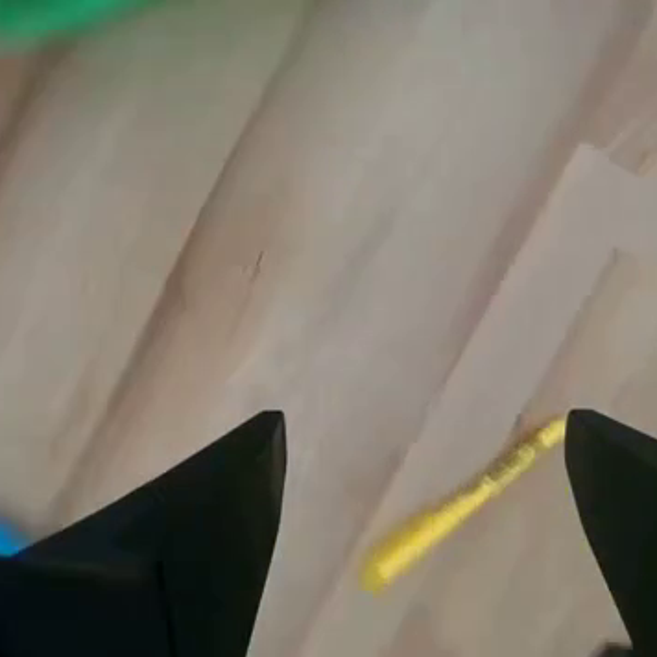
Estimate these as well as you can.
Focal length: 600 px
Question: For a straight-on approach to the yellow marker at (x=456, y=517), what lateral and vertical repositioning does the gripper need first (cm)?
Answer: right: 3 cm / down: 14 cm

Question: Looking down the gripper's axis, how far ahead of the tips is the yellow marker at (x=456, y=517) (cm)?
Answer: 16 cm

